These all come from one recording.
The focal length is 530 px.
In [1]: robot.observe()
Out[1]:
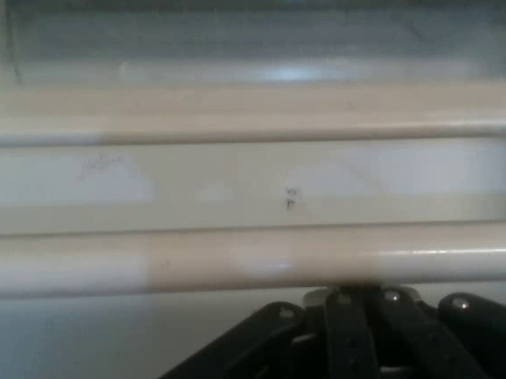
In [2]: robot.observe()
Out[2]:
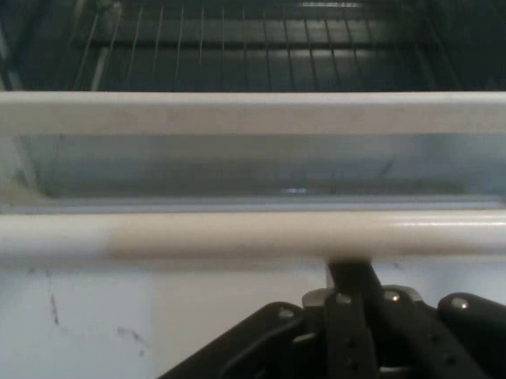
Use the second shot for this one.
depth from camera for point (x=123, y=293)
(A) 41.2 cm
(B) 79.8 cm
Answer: A
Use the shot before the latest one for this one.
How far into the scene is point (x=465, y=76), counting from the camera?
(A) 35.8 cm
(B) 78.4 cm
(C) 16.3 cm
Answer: A
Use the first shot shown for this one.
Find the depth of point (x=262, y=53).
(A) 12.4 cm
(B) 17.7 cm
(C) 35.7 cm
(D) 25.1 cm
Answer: C
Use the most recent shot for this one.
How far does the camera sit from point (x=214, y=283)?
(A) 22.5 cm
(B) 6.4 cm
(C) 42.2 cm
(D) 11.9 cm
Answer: C
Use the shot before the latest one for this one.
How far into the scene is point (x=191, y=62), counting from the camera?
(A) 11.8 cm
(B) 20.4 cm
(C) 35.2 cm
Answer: C
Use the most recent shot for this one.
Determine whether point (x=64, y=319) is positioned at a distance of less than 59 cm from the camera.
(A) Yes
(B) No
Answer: A
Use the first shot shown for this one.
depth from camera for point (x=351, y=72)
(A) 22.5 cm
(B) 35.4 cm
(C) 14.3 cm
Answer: B
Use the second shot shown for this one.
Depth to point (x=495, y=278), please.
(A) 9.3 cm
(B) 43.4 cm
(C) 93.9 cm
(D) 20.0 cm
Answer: B
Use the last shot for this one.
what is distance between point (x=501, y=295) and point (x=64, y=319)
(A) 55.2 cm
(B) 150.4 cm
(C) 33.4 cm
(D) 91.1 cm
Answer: C
